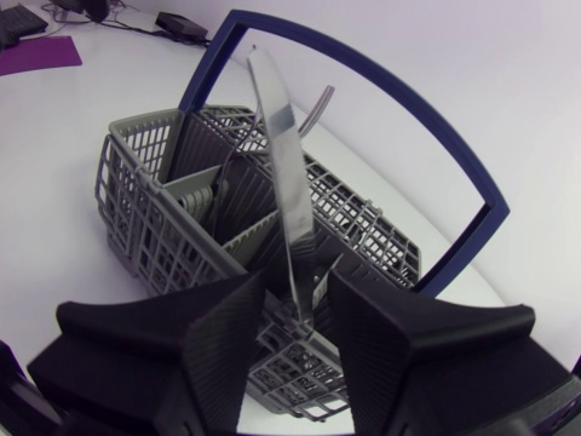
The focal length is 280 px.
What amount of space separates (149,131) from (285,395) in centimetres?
20.2

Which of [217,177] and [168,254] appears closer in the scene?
[168,254]

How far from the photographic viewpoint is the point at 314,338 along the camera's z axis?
0.382ft

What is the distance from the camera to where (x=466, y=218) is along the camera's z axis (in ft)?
1.975

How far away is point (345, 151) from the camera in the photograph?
679mm

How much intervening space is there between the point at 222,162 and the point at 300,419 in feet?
0.711

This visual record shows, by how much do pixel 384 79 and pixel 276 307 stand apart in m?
0.121

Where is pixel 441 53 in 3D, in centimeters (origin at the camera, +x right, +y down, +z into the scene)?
(36.4, -39.5, 50.7)

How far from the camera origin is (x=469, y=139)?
0.545 meters

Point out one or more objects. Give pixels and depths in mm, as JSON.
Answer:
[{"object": "blue-handled grey basket", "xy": [142, 230], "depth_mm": 149}, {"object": "table knife", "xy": [282, 170], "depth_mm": 74}]

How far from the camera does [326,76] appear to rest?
0.693 meters

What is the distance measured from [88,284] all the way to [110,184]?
8.9 cm

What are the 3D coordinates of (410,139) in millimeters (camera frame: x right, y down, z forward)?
(303, -195, 627)

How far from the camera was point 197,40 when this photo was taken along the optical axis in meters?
0.792

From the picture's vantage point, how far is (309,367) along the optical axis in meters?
0.125

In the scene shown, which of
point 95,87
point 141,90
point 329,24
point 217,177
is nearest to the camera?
point 217,177

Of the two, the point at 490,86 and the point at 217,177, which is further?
the point at 490,86

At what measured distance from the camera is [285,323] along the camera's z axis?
0.118m
